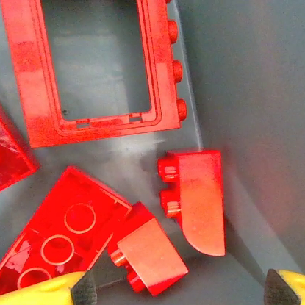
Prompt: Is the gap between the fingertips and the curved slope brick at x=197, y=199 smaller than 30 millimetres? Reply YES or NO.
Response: NO

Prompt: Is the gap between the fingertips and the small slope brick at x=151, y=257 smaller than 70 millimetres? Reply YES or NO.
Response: YES

